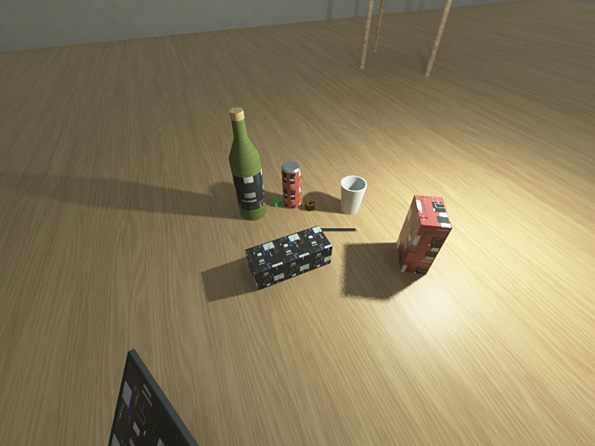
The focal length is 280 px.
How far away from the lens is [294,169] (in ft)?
2.397

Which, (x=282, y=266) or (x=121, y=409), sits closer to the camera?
(x=121, y=409)

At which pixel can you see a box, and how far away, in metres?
(288, 256), 0.614 metres

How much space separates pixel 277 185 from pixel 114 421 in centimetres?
67.7

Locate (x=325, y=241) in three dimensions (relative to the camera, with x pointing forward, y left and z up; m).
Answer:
(0.645, -0.065, -0.042)

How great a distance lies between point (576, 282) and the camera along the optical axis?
636mm

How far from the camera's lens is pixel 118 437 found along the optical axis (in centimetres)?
39.2

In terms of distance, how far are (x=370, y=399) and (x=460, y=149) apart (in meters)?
0.947

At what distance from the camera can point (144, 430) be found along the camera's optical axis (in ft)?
1.126

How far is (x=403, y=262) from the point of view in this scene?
64.4cm

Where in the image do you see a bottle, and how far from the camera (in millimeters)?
[246,170], 668 millimeters

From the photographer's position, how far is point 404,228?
659 millimetres

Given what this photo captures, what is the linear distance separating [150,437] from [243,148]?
53.3 centimetres

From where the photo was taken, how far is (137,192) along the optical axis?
88.3cm

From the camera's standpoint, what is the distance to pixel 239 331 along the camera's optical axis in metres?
0.566

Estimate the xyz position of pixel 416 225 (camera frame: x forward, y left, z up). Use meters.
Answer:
(0.573, -0.247, -0.005)

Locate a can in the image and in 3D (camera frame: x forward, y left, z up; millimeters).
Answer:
(291, 183), at (754, 15, 106)

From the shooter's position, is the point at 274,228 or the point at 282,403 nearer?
the point at 282,403

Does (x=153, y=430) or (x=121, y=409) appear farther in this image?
(x=121, y=409)

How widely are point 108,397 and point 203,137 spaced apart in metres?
0.920
